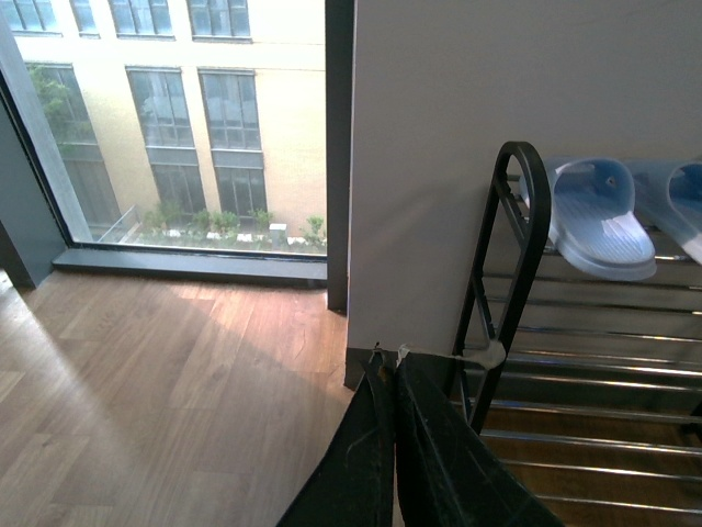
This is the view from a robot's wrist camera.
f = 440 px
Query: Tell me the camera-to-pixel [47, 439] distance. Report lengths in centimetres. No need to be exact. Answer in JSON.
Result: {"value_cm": 72}
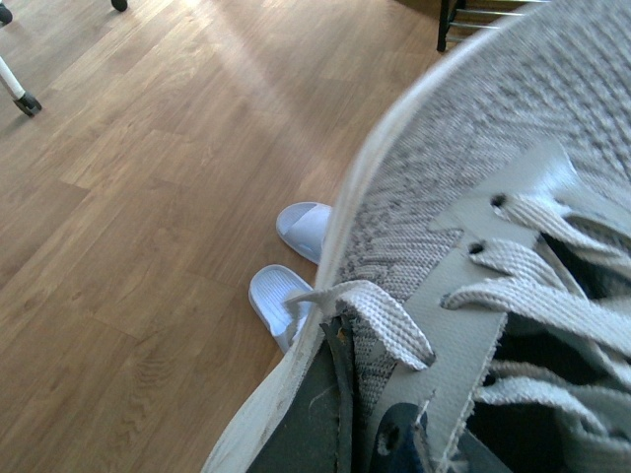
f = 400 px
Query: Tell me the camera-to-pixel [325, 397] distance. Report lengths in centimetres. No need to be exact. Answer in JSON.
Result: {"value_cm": 7}
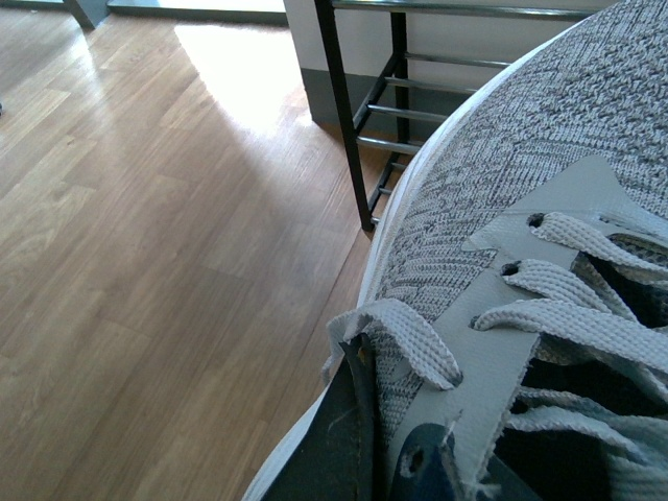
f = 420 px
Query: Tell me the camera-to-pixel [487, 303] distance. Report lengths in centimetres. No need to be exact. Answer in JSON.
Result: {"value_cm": 8}
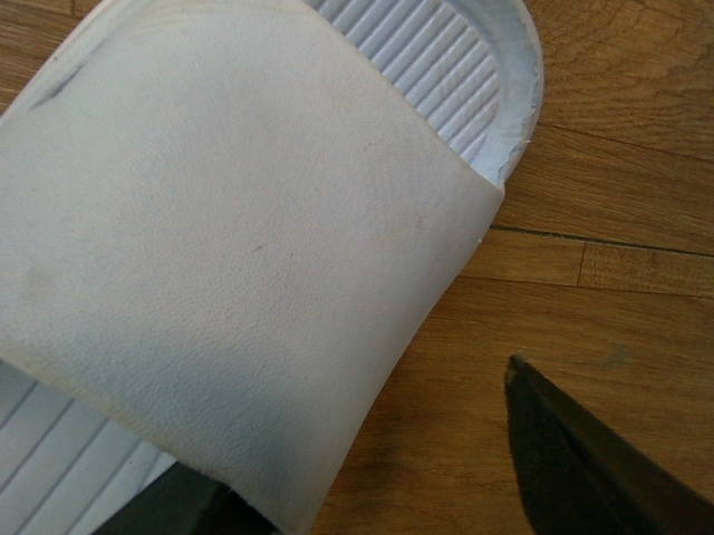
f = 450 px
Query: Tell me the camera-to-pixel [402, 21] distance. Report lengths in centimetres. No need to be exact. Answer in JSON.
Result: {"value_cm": 11}
